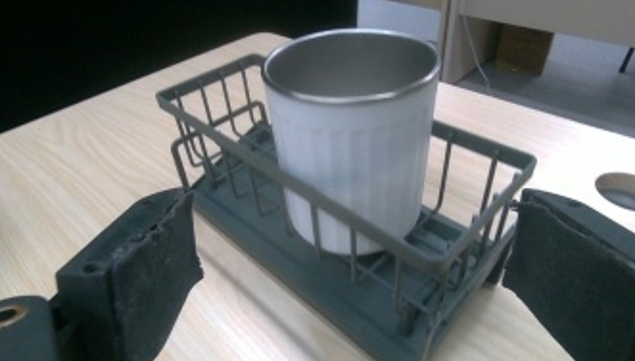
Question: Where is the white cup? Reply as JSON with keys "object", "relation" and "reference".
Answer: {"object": "white cup", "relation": "in", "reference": "dark wire basket"}

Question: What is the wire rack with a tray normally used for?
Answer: It is normally used for holding and draining items such as cups or sponges.

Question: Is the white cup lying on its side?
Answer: No, the white cup is standing upright.

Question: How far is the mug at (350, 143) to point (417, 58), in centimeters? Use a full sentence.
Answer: Measured point to point, the mug at (350, 143) and point (417, 58) are 7.1 cm apart.

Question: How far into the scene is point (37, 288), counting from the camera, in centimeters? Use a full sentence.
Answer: Measured from the camera, point (37, 288) is 29.4 cm away.

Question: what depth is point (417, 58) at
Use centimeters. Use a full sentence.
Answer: Relative to the camera, point (417, 58) sits at a depth of 21.8 cm.

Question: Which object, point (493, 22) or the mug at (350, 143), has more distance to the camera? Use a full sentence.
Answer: Of point (493, 22) and the mug at (350, 143), the one sitting further away is point (493, 22).

